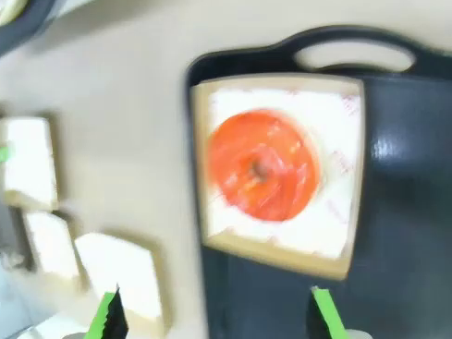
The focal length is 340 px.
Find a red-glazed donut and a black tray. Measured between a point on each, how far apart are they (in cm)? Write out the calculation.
Red-glazed donut: at (264, 166), depth ≈ 24.5 cm
Black tray: at (422, 288), depth ≈ 23.7 cm
Difference in the image plane ≈ 16.9 cm
Depth difference = 24.5 - 23.7 = 0.8 cm
Distance = √(difference in the image plane² + depth difference²) = √(16.9² + 0.8²) = 16.9 cm
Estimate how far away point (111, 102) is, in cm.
36.3
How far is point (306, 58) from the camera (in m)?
0.230
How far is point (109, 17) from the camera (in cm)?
31.8
